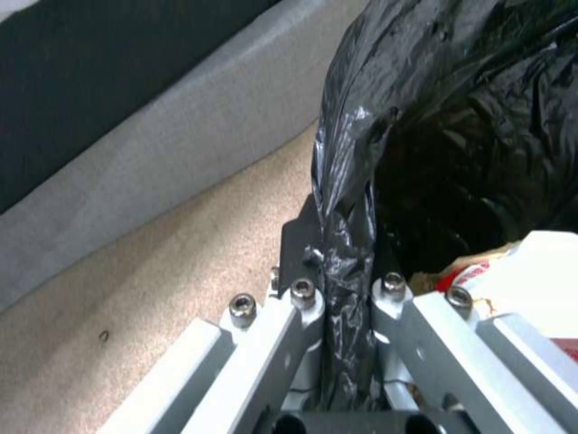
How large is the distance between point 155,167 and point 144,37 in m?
0.142

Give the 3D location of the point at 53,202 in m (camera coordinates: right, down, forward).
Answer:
(-0.310, -0.019, 0.382)

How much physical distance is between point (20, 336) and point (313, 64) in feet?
1.731

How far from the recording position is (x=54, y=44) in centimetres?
24.3

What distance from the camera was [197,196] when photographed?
0.466 meters

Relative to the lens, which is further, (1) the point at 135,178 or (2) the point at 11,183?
(1) the point at 135,178

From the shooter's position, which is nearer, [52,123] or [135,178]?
[52,123]

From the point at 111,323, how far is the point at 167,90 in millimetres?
273

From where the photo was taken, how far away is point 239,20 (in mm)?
337

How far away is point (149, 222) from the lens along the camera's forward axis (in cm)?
47.1

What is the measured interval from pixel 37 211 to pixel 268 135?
1.047 feet

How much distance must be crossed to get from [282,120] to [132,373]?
33.9 centimetres

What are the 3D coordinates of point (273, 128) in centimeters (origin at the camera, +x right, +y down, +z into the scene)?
(-2.2, -10.2, 43.1)

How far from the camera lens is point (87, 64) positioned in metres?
0.265

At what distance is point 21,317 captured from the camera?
0.446m

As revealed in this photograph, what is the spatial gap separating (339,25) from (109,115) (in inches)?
12.01

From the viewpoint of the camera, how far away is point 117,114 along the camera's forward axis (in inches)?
12.04

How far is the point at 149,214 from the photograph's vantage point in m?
0.458

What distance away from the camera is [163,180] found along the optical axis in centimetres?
41.4

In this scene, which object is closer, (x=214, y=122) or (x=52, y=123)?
(x=52, y=123)

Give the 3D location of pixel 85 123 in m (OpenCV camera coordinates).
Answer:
(-0.204, -0.074, 0.291)
